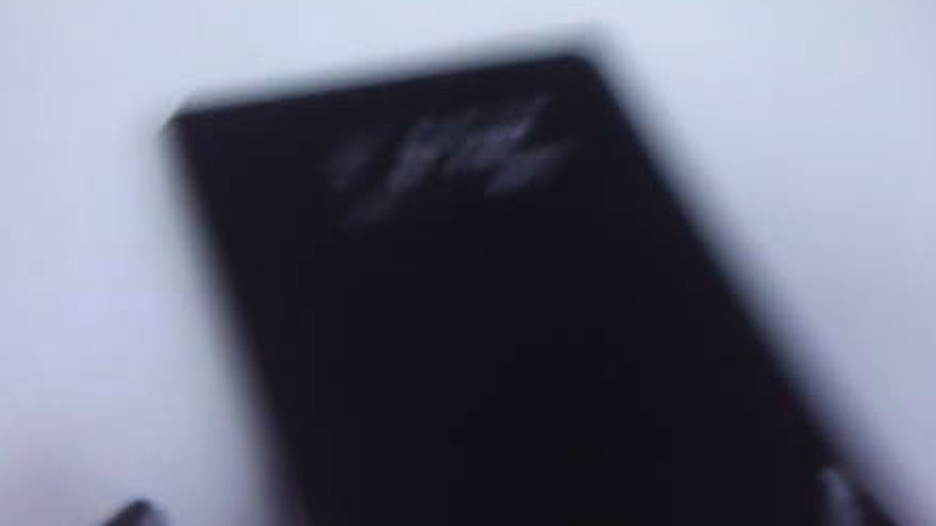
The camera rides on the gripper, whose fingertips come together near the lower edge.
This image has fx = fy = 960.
How far ahead, along the approach direction, is the drive at (x=508, y=339) from the gripper fingers (metres)? A rough figure will do. approx. 0.05 m
